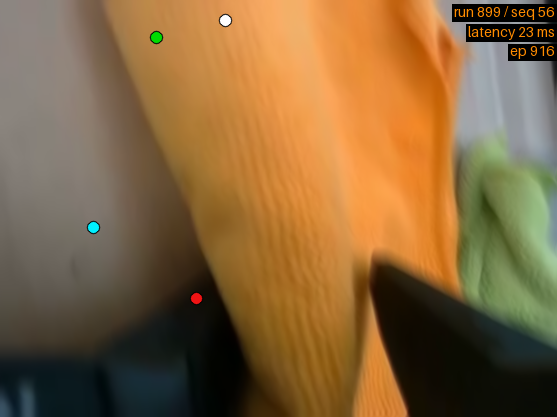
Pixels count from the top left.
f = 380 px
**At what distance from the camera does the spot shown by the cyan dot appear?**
~7.2 centimetres

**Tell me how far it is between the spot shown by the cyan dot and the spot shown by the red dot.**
~2.4 centimetres

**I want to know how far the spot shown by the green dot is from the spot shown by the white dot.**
~1.3 centimetres

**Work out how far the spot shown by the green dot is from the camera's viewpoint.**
~6.9 centimetres

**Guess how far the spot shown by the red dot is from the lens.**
~7.6 centimetres

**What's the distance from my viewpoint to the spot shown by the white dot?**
~7.0 centimetres

